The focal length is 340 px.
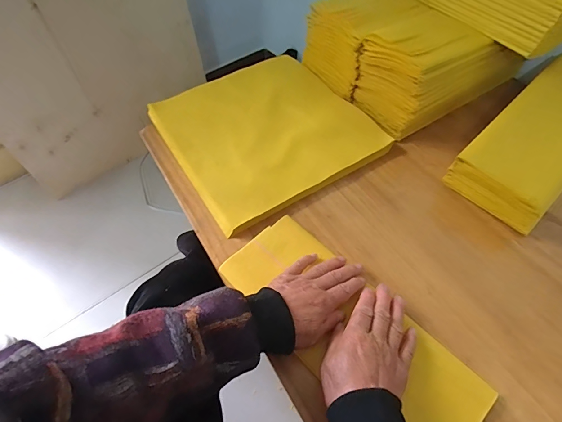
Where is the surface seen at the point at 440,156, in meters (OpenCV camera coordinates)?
(0.259, -0.089, 0.560)

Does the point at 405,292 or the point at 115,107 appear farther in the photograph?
the point at 115,107

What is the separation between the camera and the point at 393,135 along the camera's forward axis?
22.58 inches

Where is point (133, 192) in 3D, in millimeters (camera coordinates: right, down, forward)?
(-457, -58, 1070)

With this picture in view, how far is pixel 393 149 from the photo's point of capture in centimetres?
56.7

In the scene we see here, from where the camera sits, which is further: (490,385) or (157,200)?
(157,200)

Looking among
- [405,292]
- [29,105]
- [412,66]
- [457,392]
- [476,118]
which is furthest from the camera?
[29,105]

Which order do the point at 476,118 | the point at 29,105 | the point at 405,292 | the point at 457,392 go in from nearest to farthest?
the point at 457,392
the point at 405,292
the point at 476,118
the point at 29,105

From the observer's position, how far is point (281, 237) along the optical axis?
0.474 m

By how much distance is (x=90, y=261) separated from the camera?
3.465ft

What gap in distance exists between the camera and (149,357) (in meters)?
0.284

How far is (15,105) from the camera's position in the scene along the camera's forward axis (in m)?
0.844

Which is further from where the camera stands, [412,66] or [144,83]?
[144,83]

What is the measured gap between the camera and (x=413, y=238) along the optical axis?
1.567 feet

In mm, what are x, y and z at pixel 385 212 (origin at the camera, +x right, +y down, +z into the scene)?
(152, 2, 502)

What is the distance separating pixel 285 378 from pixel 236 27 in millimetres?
1143

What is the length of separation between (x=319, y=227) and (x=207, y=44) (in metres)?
0.963

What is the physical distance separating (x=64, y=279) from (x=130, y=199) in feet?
1.015

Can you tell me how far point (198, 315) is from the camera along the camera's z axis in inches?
12.14

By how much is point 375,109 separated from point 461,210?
8.55 inches

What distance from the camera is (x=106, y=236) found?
3.483 feet

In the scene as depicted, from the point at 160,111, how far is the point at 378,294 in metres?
0.475

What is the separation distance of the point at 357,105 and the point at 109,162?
83.1 centimetres
